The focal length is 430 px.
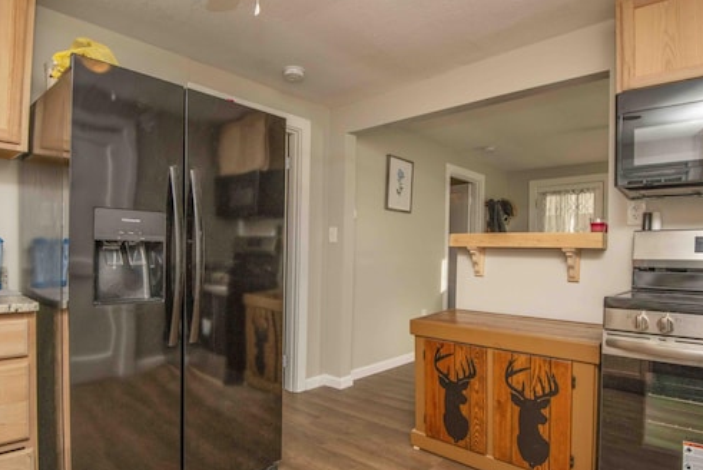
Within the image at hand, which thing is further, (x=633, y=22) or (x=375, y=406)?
(x=375, y=406)

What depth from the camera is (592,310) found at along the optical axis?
236 cm

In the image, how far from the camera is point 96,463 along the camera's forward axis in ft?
5.17

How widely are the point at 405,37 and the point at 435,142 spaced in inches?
94.6

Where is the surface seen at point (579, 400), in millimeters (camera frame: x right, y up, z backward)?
(1027, -749, -1925)

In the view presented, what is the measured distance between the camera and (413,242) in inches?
179

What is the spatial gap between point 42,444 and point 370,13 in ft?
8.14

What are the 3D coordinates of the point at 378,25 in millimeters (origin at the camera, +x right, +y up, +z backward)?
(144, 1115, -2387)

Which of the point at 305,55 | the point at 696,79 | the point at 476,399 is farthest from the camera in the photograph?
the point at 305,55

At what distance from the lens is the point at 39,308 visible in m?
1.85

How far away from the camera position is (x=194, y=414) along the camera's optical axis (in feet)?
6.04

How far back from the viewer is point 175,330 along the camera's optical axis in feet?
5.82

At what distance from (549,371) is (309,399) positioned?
190 centimetres

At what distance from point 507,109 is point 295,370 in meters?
2.82

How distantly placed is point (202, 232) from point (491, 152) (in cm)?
430

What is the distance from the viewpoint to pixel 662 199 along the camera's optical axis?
2.08m

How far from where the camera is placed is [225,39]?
2565 mm

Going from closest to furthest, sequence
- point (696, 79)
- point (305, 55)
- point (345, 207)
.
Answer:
1. point (696, 79)
2. point (305, 55)
3. point (345, 207)

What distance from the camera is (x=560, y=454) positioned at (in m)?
1.96

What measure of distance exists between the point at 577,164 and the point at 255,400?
5604 mm

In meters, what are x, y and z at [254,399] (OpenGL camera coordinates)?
(-0.47, -0.79, -2.06)

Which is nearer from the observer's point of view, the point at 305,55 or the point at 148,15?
the point at 148,15

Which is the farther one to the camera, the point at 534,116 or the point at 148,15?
the point at 534,116
